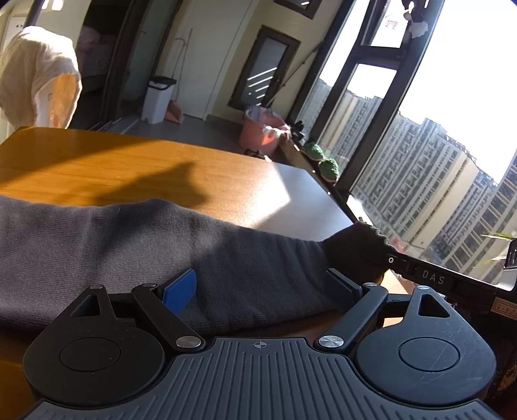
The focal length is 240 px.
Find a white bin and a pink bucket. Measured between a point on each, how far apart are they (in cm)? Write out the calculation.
White bin: at (160, 86), depth: about 161.5 cm
Pink bucket: at (255, 137), depth: about 195.7 cm
Gap across the image: about 83.9 cm
Depth gap = 195.7 - 161.5 = 34.2 cm
Distance = sqrt(gap across the image^2 + depth gap^2) = sqrt(83.9^2 + 34.2^2) = 90.6 cm
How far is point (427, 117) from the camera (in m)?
0.986
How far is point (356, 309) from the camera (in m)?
0.079
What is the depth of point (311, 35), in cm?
198.2
